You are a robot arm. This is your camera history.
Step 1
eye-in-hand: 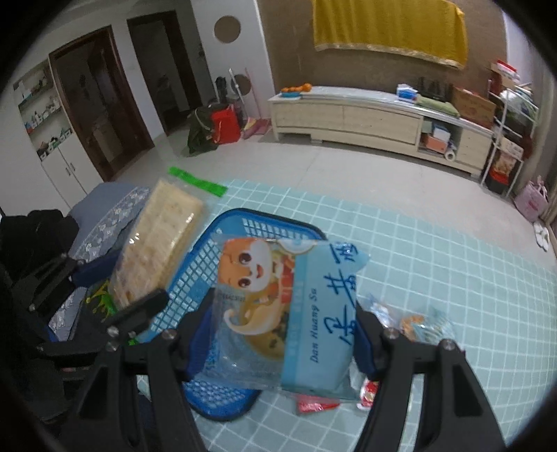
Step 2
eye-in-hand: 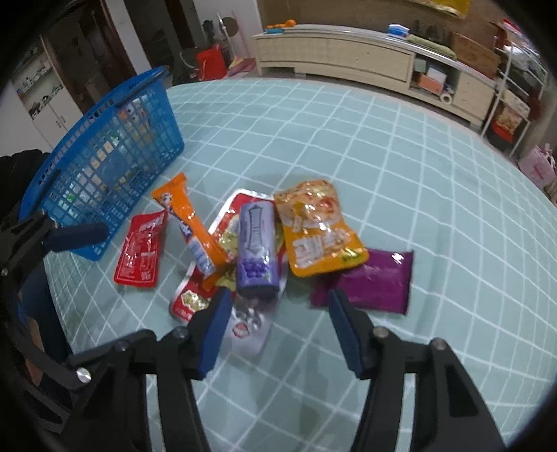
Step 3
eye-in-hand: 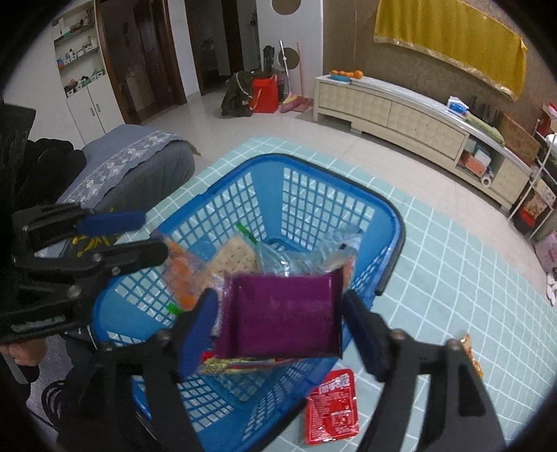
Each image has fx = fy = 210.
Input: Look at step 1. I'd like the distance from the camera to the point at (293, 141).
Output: Roughly 5.1 feet.
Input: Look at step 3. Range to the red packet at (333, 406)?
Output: Roughly 0.5 feet.
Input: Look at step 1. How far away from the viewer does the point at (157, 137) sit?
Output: Roughly 7.3 feet.
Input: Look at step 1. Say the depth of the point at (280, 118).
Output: Roughly 4.6 feet.
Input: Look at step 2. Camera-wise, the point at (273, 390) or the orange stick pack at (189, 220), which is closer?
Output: The point at (273, 390).
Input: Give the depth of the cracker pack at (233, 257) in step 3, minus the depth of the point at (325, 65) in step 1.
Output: -3.2 feet.
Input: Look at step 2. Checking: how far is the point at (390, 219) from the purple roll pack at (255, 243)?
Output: Roughly 0.4 feet.
